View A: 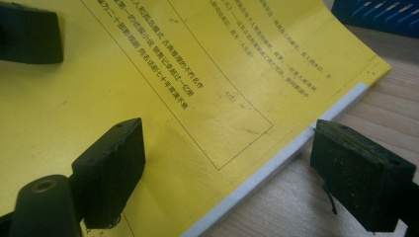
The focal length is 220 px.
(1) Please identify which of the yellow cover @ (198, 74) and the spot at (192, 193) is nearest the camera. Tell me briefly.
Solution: That would be the spot at (192, 193).
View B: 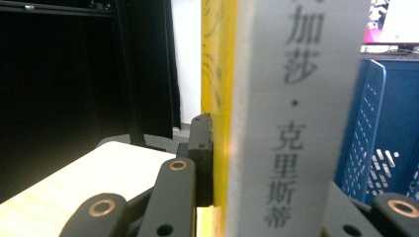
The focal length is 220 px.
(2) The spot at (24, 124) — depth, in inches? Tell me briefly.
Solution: The depth is 42.4 inches.
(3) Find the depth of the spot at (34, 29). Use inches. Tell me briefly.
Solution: 42.3 inches or so.
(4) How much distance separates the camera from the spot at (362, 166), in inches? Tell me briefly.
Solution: I'd estimate 10.5 inches.
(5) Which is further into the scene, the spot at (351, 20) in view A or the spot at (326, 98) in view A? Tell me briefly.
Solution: Looks like the spot at (351, 20) in view A.
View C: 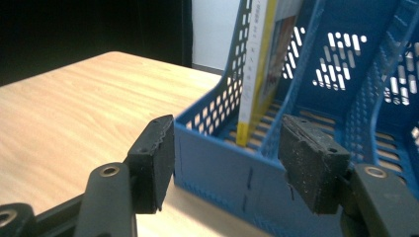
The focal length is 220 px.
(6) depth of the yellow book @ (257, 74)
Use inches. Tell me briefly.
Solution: It's roughly 9.8 inches from the lens.
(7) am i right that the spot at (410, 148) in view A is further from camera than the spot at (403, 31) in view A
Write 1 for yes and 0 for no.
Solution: 0
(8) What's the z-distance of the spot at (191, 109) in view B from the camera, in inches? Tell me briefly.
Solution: That's 82.6 inches.
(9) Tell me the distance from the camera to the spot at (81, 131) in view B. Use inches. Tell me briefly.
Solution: Approximately 55.9 inches.
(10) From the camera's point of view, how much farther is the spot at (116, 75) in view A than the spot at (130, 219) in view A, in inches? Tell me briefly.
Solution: 1.1 inches.
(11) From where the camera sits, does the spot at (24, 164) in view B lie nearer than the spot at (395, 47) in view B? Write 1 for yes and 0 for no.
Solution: 1
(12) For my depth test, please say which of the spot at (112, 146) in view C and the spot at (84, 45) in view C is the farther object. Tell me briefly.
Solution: The spot at (84, 45) in view C.
